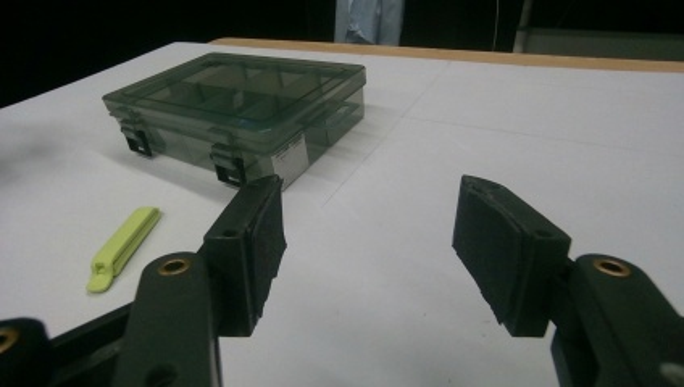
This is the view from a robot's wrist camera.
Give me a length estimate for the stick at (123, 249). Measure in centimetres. Tip to tip, the stick at (123, 249) measures about 6.2 cm.
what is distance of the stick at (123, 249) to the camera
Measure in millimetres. The stick at (123, 249) is at a depth of 208 mm.
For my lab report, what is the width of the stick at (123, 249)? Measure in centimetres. The true width of the stick at (123, 249) is 1.7 cm.
